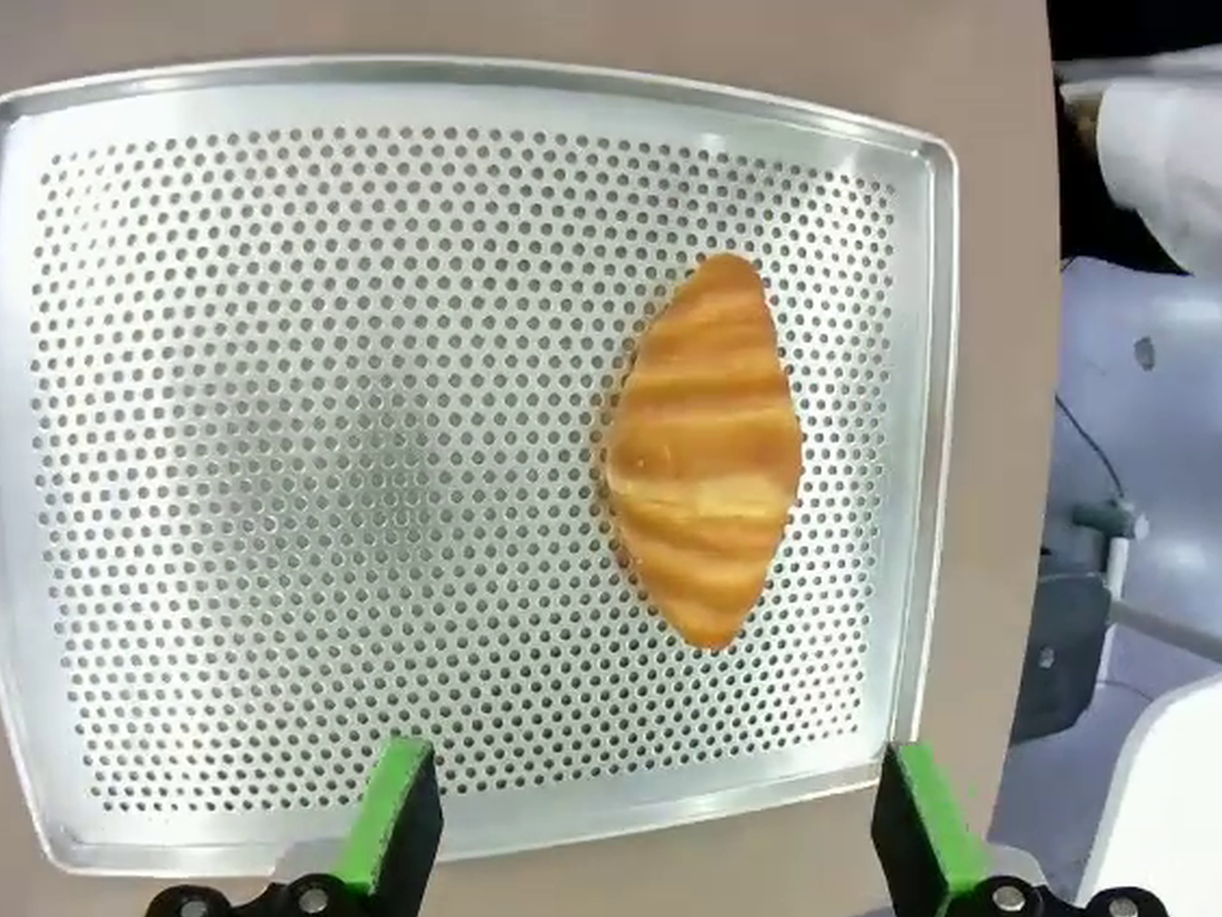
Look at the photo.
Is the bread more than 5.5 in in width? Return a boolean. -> false
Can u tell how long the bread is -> Somewhere around 4.7 in.
